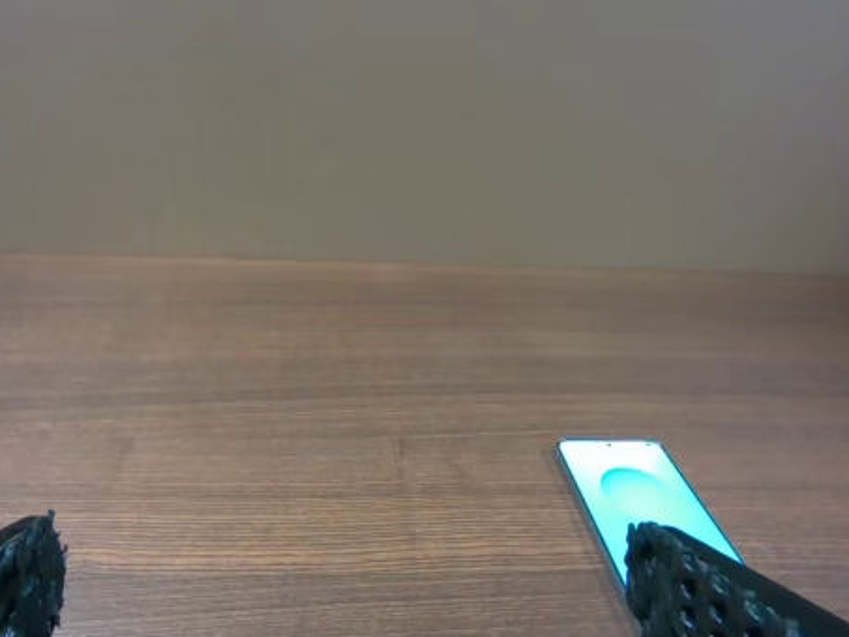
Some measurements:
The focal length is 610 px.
The phone — left of the gripper or not?
no
What distance along the pointing axis separates the jaws from the phone? Round it. Spell it out.
twenty-one centimetres
